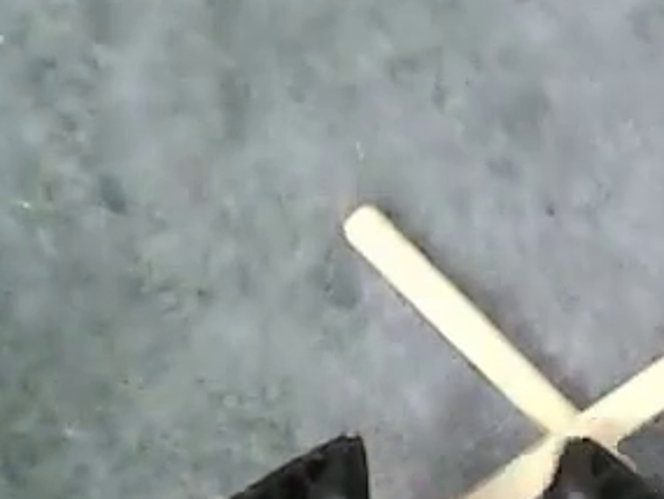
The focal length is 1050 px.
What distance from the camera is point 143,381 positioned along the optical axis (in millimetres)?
145

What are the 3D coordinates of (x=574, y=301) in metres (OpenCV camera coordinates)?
(0.033, 0.007, 0.142)

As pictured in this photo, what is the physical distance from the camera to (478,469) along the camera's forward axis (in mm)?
145

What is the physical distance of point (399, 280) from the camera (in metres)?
0.141

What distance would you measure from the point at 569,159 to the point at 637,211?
12 mm

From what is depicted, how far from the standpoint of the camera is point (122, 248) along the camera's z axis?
14.3 centimetres

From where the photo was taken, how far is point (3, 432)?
0.479ft

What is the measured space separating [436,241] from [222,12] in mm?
40

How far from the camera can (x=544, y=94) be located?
13.9 cm

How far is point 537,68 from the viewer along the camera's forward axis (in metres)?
0.139

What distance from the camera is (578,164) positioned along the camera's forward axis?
0.459 feet

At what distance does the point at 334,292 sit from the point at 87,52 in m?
0.044

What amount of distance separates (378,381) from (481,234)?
0.97 inches

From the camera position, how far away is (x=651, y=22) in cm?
13.8

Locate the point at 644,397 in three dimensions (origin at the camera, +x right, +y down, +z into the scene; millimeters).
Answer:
(44, 21, 144)

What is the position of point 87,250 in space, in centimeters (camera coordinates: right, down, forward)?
(-3.2, 0.0, 14.3)

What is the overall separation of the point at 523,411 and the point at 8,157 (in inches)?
2.99

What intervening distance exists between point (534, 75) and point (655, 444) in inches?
2.15
